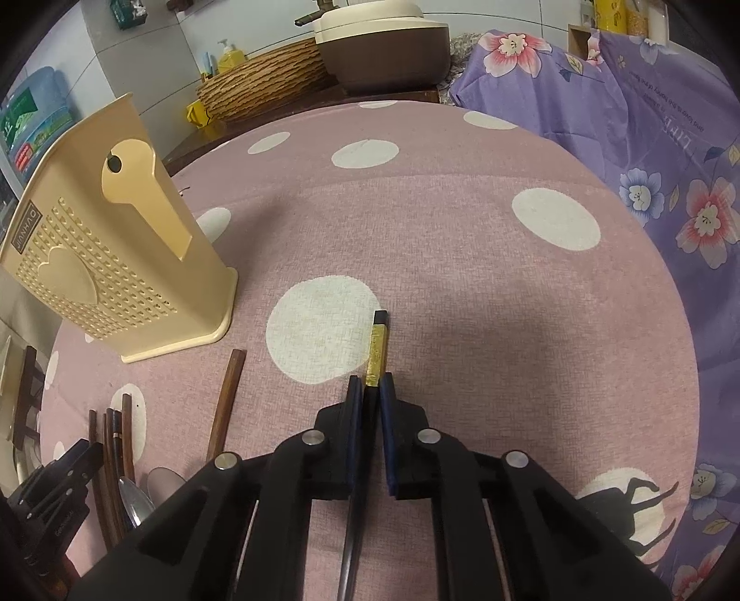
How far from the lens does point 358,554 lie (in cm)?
8.7

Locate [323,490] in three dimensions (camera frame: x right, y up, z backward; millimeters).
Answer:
(-12, -46, -62)

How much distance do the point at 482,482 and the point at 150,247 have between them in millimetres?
164

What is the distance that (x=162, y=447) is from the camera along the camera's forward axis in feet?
0.42

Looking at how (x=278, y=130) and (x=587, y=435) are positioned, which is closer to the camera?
(x=587, y=435)

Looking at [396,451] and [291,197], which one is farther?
[291,197]

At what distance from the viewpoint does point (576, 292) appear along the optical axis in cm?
13.3

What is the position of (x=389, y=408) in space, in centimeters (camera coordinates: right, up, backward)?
(0.6, -3.3, -9.1)

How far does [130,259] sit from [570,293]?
0.23m

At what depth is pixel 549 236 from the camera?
0.517 feet

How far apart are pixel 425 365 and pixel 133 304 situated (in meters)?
0.17

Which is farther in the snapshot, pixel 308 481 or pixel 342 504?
pixel 342 504

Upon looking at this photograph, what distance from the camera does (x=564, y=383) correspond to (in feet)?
0.36

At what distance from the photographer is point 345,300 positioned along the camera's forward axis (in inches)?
6.34

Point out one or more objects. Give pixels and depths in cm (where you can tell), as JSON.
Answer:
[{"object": "gold band", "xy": [377, 352]}, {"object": "purple floral cloth", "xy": [647, 153]}, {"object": "brown pot", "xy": [384, 46]}, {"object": "woven basket", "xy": [264, 88], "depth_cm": 41.9}]

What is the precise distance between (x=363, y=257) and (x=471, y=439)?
0.401 ft

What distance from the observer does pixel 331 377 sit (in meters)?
0.14

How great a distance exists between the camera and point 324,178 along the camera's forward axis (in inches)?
9.53
